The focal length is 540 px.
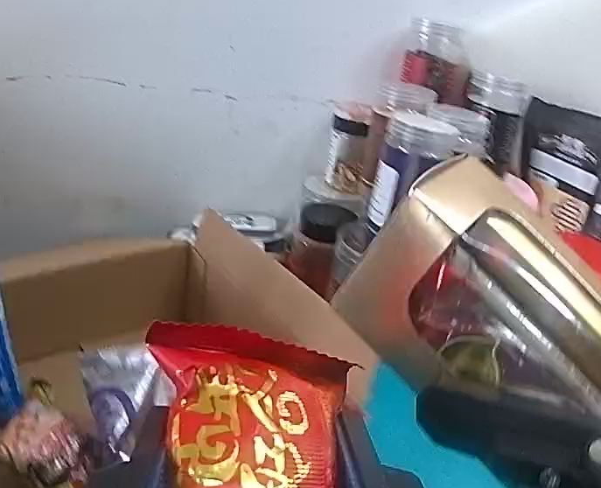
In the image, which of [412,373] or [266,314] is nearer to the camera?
[412,373]

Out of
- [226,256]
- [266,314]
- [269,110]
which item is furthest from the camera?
[269,110]

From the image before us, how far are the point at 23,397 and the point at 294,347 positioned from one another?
0.986 feet

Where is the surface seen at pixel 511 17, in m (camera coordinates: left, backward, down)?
(-0.245, -0.545, -0.261)

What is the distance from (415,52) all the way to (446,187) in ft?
1.562

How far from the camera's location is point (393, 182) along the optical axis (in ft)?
1.406

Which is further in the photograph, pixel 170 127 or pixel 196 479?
pixel 170 127

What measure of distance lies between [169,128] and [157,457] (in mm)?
567

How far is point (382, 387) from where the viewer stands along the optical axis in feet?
1.559

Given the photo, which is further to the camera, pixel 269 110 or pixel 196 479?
pixel 269 110

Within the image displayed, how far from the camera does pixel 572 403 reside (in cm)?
10.6

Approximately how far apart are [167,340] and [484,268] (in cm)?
7.1

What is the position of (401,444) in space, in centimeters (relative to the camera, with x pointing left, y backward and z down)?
(-8.5, -41.3, 16.2)

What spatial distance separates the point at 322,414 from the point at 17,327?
1.232ft

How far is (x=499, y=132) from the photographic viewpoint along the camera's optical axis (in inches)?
19.70

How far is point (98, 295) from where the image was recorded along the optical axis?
43.8 cm

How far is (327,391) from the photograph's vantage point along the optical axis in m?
0.118

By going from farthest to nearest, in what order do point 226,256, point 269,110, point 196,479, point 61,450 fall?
1. point 269,110
2. point 226,256
3. point 61,450
4. point 196,479

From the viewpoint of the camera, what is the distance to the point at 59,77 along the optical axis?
0.578m

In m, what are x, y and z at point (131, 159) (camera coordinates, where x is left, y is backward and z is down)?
(0.205, -0.631, -0.106)

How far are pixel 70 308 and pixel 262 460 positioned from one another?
0.381 m

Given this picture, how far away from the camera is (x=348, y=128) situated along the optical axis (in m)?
0.572

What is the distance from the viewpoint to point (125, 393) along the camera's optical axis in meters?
0.306
